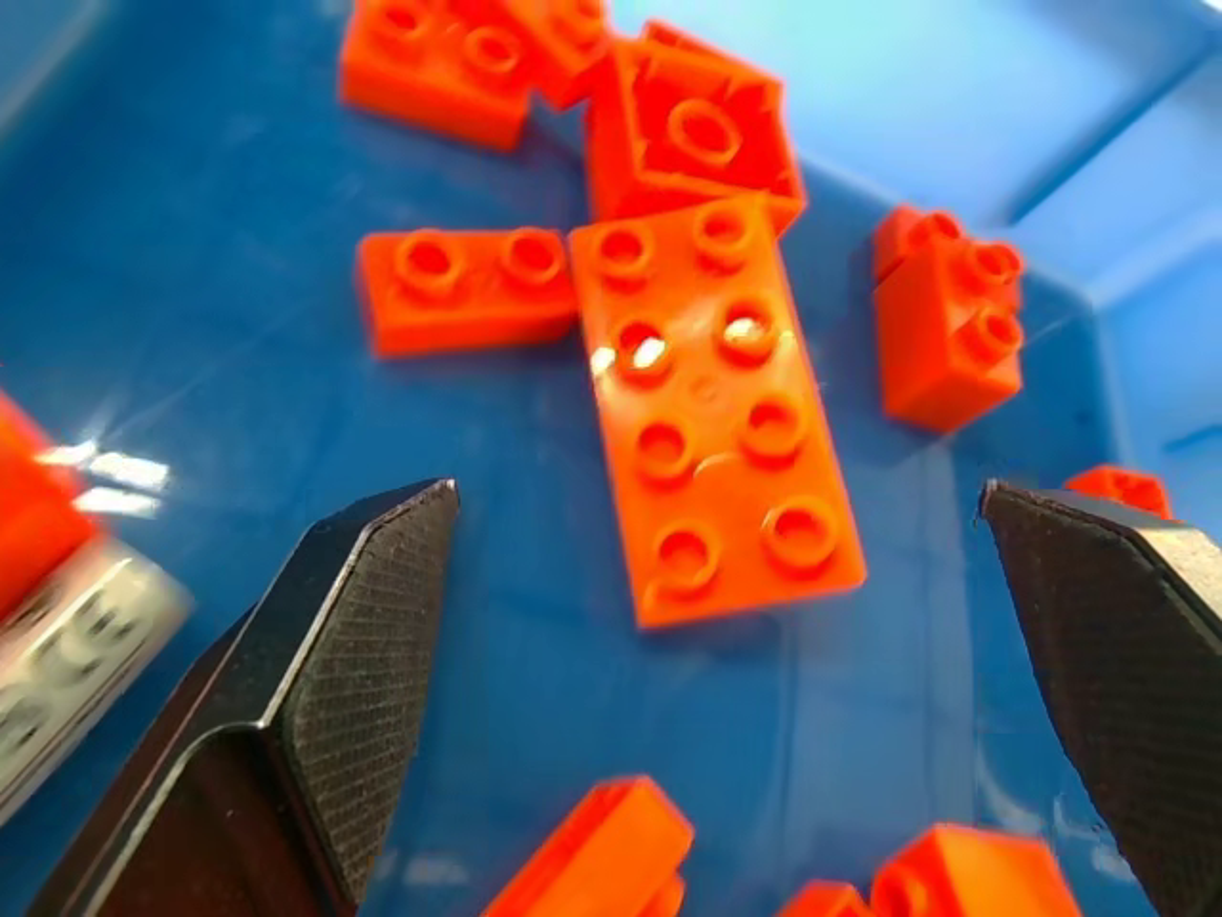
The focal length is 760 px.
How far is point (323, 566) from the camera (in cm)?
7.0
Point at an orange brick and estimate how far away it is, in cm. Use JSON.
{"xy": [736, 516], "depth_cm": 10.5}
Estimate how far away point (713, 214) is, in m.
0.117
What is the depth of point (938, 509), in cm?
14.8
